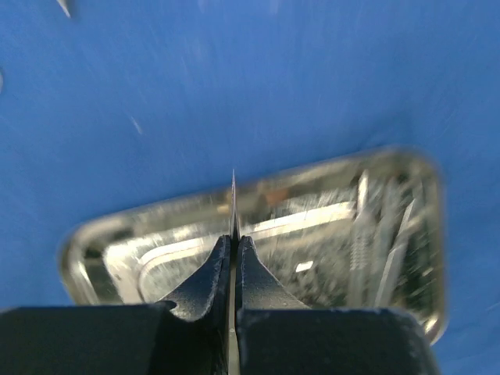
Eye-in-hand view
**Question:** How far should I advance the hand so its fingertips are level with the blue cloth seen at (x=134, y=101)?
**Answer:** approx. 2.7 in

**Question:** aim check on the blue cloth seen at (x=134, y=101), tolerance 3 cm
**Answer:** nope

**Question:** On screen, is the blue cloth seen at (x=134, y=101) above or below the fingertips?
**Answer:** above

